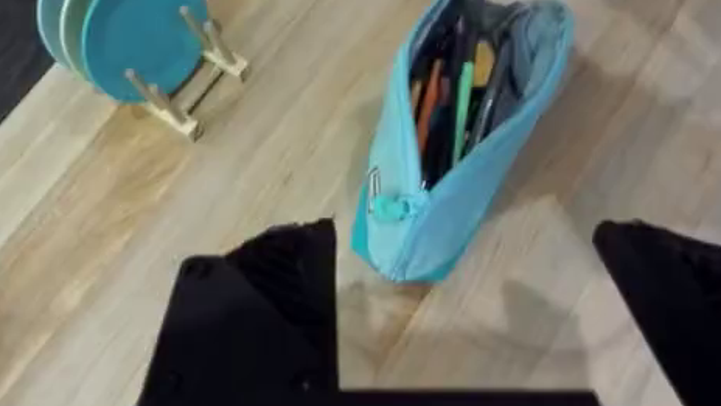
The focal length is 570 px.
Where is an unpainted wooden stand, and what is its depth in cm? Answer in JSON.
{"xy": [227, 63], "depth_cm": 48.7}
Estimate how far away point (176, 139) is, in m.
0.49
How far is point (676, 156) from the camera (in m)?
0.43
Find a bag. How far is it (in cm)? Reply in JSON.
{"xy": [417, 223], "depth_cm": 35.4}
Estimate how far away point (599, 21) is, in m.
0.48
